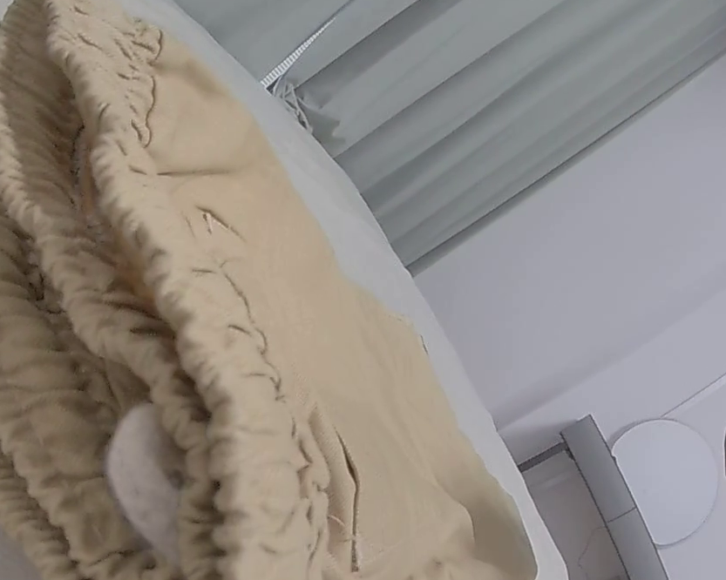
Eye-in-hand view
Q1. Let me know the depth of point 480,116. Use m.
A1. 1.774 metres

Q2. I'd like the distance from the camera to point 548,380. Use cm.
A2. 215.5 centimetres

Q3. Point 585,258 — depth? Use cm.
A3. 211.1 centimetres

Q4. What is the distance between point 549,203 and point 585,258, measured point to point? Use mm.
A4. 306 millimetres

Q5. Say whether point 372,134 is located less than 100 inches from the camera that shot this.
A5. yes

